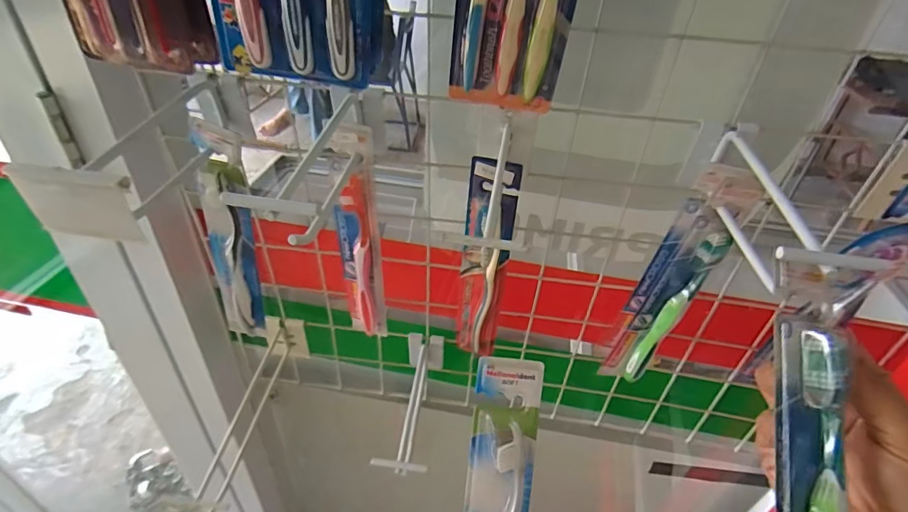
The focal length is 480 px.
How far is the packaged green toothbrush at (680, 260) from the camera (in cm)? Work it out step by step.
Edge pixels: (743, 169), (612, 375)
True span parallel to the image plane ≈ 20.4 cm
Span in pixels = √((743 - 612)² + (375 - 169)²) = 244 px
Depth = focal length · true span / span in pixels = 480 · 20.4 / 244 = 40.1 cm
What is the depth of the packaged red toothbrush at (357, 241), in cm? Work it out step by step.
Edge pixels: (348, 123), (366, 333)
True span parallel to the image plane ≈ 18.8 cm
Span in pixels = √((366 - 348)² + (333 - 123)²) = 211 px
Depth = focal length · true span / span in pixels = 480 · 18.8 / 211 = 42.8 cm
